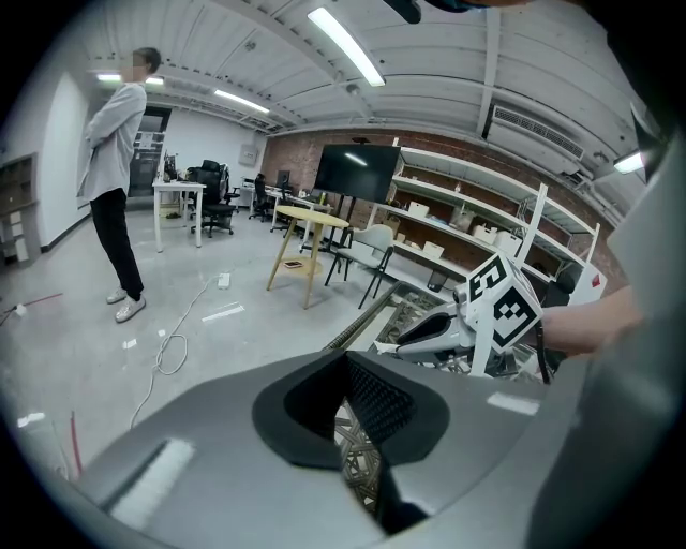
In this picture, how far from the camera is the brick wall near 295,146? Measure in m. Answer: 3.645 meters from the camera.
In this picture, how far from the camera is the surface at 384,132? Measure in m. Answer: 2.438 meters from the camera.
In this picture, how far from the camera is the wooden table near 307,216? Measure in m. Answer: 1.079 meters from the camera.
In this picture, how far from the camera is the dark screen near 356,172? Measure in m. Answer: 1.926 meters from the camera.
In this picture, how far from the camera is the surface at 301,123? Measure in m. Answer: 3.334 meters from the camera.
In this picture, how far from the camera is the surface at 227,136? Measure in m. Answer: 3.264 meters from the camera.
